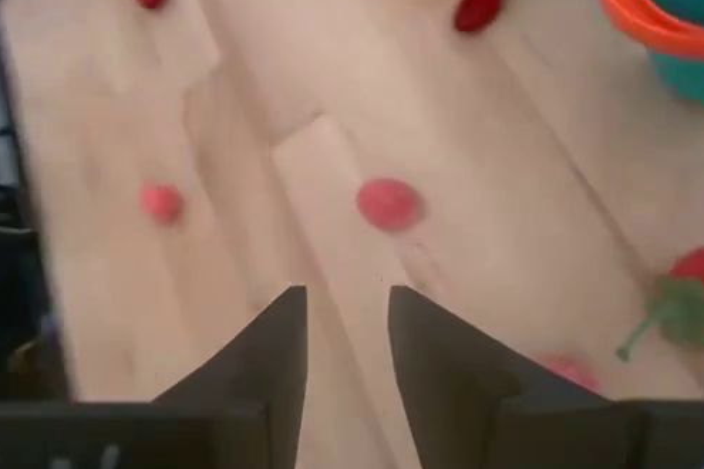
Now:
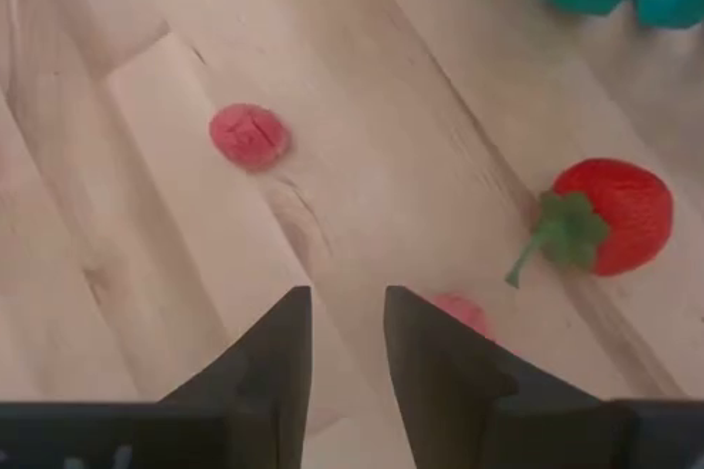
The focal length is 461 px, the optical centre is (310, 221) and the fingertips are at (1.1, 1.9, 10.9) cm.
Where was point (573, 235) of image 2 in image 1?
[690, 316]
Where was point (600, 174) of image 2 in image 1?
out of view
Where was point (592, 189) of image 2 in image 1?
out of view
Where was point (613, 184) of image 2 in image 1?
out of view
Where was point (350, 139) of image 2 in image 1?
[477, 211]
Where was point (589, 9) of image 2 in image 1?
out of view
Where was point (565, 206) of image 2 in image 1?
[681, 289]
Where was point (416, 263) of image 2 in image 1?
[530, 325]
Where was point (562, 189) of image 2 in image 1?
[680, 272]
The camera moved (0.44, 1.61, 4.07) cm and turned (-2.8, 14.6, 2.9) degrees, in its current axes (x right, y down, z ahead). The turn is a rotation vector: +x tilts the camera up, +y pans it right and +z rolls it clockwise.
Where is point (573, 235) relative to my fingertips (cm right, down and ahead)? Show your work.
Match in image 1: (690, 316)
Lens distortion: small
Corrected for the turn = (690, 316) rotated by (2.8, -14.6, -2.9) degrees = (525, 267)
Parallax in x = 525 − 573 = -48 px
Pixels from centre = 525 − 310 = 215 px
Depth = (focal length × move right − pixels from centre × move ahead) ÷ parallax = (461 × 0.44 − 215 × 4.07) ÷ (-48) = (202.84 − 875.05) ÷ (-48) = -672.21 ÷ (-48) = 14.0 cm
Right of the camera = (x − centre x) × depth ÷ focal length = (573 − 310) × 14.0 ÷ 461 = 8.0 cm
Down from the camera = (y − centre y) × depth ÷ focal length = (235 − 221) × 14.0 ÷ 461 = 0.4 cm
From the fingertips = (right, down, depth) − fingertips = (8.0, 0.4, 14.0) − (1.1, 1.9, 10.9) = (6.9, -1.5, 3.1) cm
Is that point where the fingertips would close? no
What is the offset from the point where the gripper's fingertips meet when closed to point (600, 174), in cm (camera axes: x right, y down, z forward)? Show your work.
Match in image 1: out of view, so can't triangulate
Depth ≈ 14.5 cm
Right of the camera = (x − centre x) × depth ÷ focal length = (600 − 310) × 14.5 ÷ 461 = 9.1 cm
Down from the camera = (y − centre y) × depth ÷ focal length = (174 − 221) × 14.5 ÷ 461 = -1.5 cm
From the fingertips = (right, down, depth) − fingertips = (9.1, -1.5, 14.5) − (1.1, 1.9, 10.9) = (8.0, -3.4, 3.6) cm
Is that point where the fingertips would close? no
